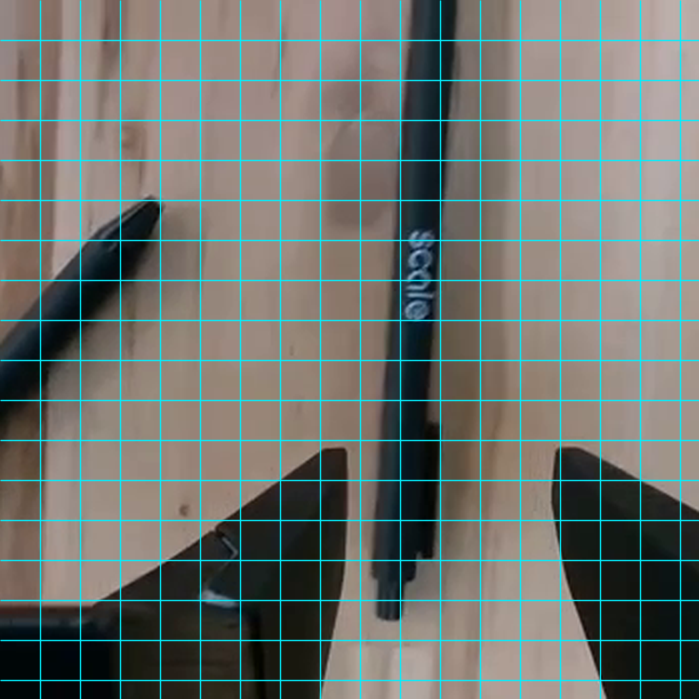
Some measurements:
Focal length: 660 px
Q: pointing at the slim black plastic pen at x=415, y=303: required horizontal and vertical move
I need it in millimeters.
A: 8 millimeters to the left / 22 millimeters up.
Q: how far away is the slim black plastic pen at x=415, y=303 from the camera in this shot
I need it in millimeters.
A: 134 millimeters.
